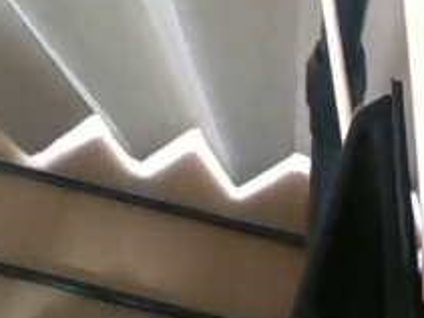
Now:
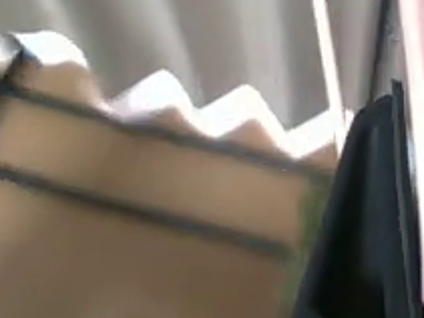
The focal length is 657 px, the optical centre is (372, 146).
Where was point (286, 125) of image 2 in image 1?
[235, 181]
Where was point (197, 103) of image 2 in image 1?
[131, 153]
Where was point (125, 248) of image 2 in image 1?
out of view
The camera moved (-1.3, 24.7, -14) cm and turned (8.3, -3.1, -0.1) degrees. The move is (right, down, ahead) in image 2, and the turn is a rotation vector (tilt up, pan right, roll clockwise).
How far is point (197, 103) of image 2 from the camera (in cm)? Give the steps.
Same point in image 1: (131, 153)
Lens distortion: small
With the camera's turn undone = (131, 153) rotated by (-8.3, 3.1, 0.1) degrees = (168, 248)
Disparity in y = 248 − 103 = 145 px
Pixels from centre = 248 − 146 = 102 px
Depth = (focal length × move down − pixels from centre × move ahead) / disparity = (657 × 24.7 − 102 × (-14)) / 145 = (16227.9 − (-1428)) / 145 = 17655.9 / 145 = 121.8 cm
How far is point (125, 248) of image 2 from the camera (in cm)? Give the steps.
Same point in image 1: out of view, so can't triangulate
Depth by eye ≈ 110.4 cm
